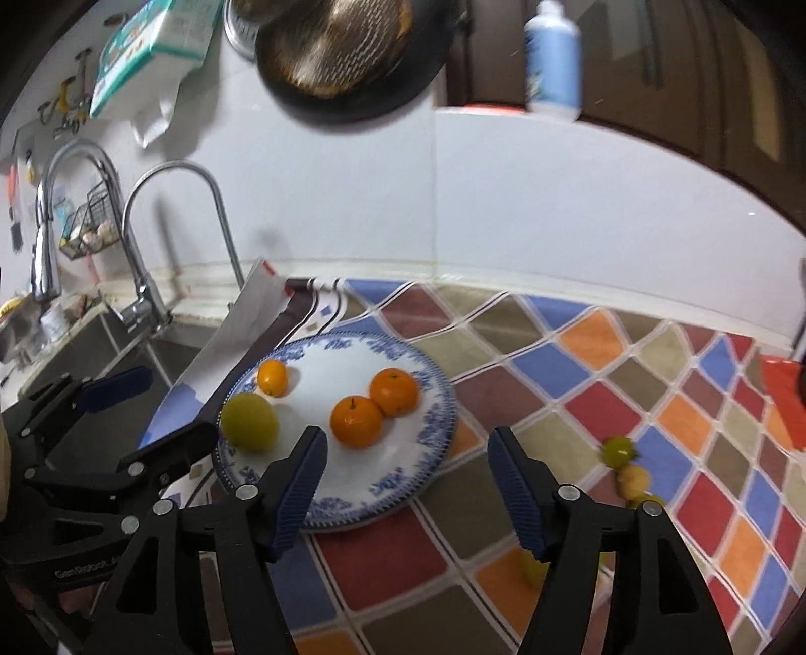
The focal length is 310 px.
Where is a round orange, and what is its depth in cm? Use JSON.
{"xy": [356, 419], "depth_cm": 22.0}
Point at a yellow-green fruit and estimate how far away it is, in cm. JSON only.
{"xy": [250, 426], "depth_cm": 20.7}
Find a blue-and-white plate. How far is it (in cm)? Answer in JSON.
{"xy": [365, 483], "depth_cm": 20.4}
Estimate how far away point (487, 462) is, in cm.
21.9
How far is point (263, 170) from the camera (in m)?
0.328
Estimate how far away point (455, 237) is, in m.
0.337
